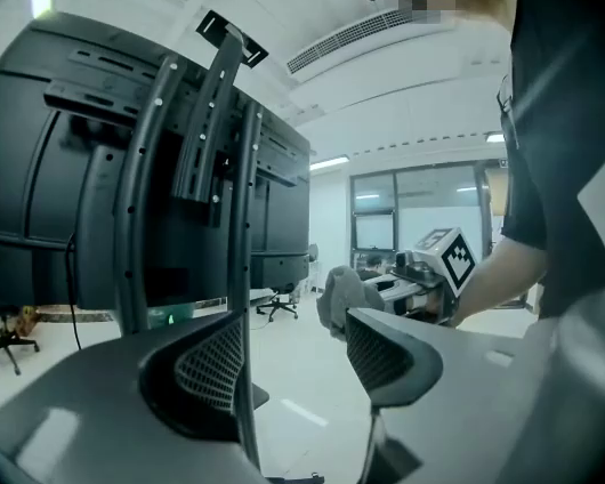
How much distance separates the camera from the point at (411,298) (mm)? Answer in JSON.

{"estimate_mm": 177}

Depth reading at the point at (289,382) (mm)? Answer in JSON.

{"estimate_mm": 1242}

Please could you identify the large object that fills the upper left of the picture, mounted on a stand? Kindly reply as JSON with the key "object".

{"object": "back of a large display screen"}

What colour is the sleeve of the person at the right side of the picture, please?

Black or very dark

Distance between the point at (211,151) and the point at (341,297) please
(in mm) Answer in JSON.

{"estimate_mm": 374}

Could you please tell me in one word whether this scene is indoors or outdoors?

Indoors

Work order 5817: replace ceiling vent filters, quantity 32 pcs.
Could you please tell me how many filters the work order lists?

The work order lists 32 filters.

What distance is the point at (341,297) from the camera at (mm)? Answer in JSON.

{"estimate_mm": 188}

